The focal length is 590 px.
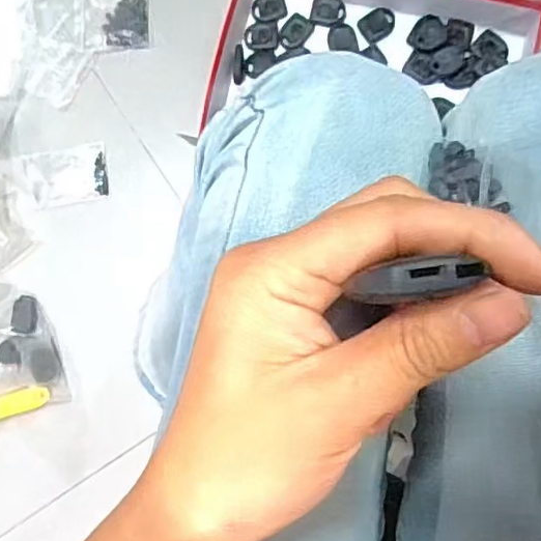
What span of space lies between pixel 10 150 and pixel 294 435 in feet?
2.235

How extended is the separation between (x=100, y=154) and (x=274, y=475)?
0.636m

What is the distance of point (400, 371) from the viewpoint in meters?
0.137

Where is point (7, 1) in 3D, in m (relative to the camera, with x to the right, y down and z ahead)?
(-0.314, -0.317, 0.729)

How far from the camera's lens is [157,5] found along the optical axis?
0.741 m

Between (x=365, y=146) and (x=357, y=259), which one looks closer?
(x=357, y=259)

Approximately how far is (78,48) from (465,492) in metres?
0.662

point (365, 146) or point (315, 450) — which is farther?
point (365, 146)

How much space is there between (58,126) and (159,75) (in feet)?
0.442

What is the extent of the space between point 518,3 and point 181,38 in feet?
1.202

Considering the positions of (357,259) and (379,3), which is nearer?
(357,259)

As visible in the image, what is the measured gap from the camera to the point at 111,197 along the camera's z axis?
710 mm

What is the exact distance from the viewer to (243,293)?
5.59 inches

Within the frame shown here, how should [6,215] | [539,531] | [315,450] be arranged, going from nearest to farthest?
[315,450], [539,531], [6,215]

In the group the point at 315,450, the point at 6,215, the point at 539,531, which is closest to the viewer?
the point at 315,450

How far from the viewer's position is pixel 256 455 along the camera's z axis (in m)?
0.137

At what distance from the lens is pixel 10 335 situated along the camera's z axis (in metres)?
0.670

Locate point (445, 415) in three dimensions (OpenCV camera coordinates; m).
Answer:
(0.088, 0.073, 0.298)

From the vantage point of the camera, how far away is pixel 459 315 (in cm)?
13.6

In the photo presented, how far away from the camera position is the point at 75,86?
0.723 meters

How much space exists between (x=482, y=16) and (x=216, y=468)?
68.9cm

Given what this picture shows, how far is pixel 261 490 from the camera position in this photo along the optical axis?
5.44 inches

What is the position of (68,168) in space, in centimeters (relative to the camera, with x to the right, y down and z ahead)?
(-24.0, -11.9, 71.1)
